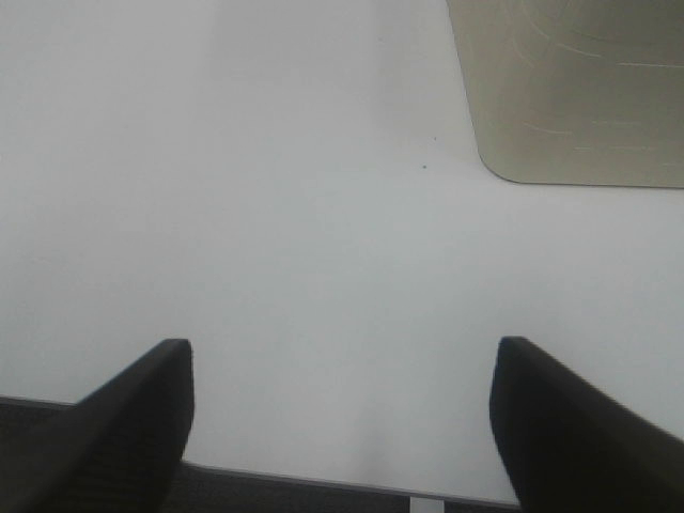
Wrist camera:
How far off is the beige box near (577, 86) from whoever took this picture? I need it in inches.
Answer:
About 13.3 in from the camera.
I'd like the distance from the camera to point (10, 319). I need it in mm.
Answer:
Its depth is about 341 mm.
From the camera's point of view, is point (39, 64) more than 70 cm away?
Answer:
nope
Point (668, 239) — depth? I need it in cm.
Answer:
I'd say 40.4 cm.
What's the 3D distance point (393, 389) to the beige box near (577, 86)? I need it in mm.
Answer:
Somewhere around 221 mm.
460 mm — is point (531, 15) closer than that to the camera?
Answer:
yep
